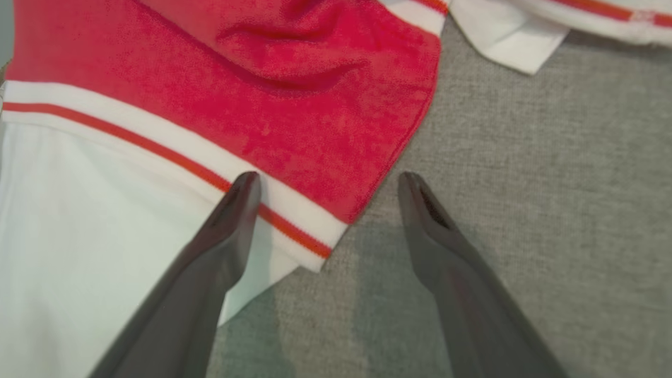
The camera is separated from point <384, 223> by 0.09 meters.
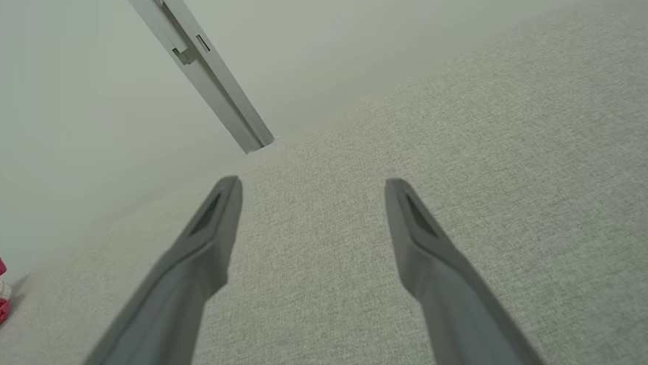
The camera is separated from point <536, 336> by 0.18 meters.
